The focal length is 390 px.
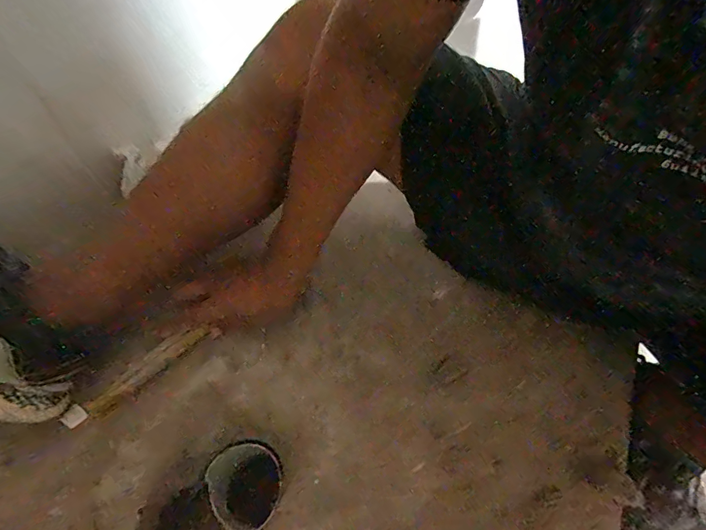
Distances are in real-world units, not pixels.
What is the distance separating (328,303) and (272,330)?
74 mm

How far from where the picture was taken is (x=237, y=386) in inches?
18.22

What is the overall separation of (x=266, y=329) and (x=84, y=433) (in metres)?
0.207

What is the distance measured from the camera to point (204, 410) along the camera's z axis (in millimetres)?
446

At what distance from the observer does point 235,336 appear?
0.466 meters

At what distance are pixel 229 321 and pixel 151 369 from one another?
3.74 inches

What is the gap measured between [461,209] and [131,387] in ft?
1.393

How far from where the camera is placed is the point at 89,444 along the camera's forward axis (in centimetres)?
40.6

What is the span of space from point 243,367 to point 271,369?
0.106 ft

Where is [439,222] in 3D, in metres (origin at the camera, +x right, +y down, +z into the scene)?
(0.107, -0.053, 0.483)

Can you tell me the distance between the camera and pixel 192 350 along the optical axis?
45.3 cm

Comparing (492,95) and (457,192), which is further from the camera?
(457,192)

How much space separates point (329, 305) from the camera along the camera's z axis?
488 millimetres

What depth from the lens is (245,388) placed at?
465mm

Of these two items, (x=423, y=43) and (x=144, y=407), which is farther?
(x=144, y=407)

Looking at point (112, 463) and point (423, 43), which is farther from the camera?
point (112, 463)

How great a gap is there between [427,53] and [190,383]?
0.421m

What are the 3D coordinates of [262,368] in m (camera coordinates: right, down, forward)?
(-0.108, 0.124, 0.474)

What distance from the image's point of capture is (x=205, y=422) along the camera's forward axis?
443 millimetres

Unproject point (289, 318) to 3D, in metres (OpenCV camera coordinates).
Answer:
(-0.077, 0.066, 0.481)

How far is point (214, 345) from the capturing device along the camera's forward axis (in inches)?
18.02
